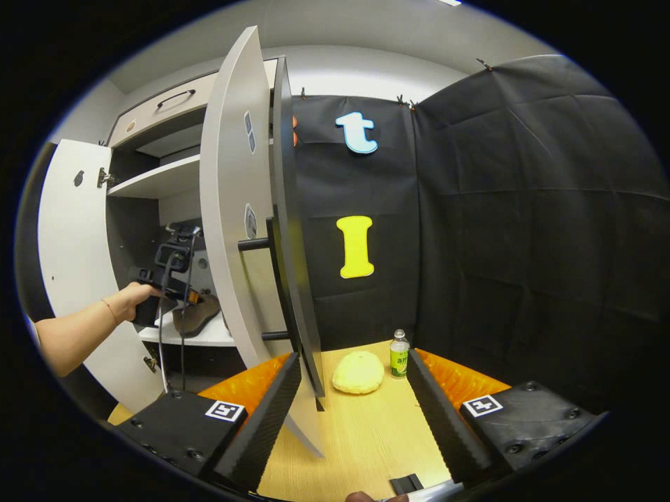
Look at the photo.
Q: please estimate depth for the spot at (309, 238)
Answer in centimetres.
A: It's 101.1 centimeters away.
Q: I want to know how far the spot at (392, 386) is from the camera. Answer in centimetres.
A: The spot at (392, 386) sits about 62.5 centimeters away.
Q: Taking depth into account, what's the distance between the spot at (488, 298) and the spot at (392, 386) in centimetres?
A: Estimated: 53.8 centimeters.
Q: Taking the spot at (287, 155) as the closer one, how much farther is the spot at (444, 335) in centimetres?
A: 54.7 centimeters, approximately.
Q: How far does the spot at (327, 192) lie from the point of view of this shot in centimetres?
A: Its depth is about 100.6 centimeters.
